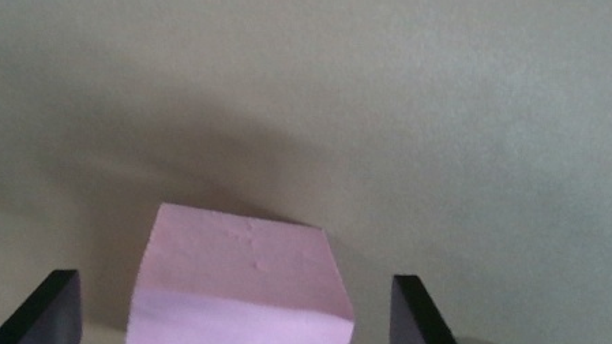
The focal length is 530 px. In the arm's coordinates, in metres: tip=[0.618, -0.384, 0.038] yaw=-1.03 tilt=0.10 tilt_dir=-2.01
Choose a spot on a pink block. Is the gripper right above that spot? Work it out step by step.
Pink block: pixel (240, 331)
Spot straight below the gripper: (236, 301)
Error right in the picture: about 0.001 m
Error up in the picture: about 0.000 m
Picture right, in the arm's axes = (cos(yaw), sin(yaw)) = (cos(-1.03), sin(-1.03)) = (0.515, -0.857)
Picture up, in the arm's axes = (-sin(yaw), cos(yaw)) = (0.857, 0.515)
Move = error right * picture right + error up * picture up = 0.001 * (0.515, -0.857) + 0.000 * (0.857, 0.515) = (0.001, -0.001) m
Target = tip + move = (0.618, -0.384) + (0.001, -0.001) = (0.619, -0.385) m
Length of the move = sqrt(0.001^2 + (-0.001)^2) = 0.001 m
Lined up (within 0.02 m)? 0.001 < 0.02, so yes
